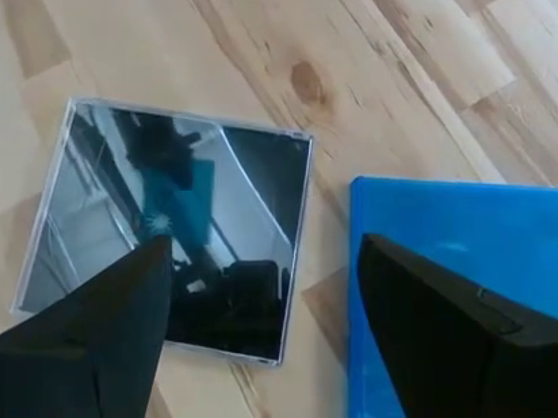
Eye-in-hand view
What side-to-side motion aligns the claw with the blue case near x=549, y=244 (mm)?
right by 159
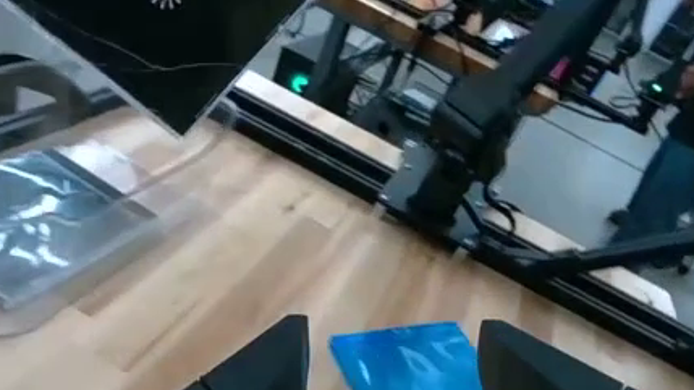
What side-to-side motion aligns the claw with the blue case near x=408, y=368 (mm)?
right by 33
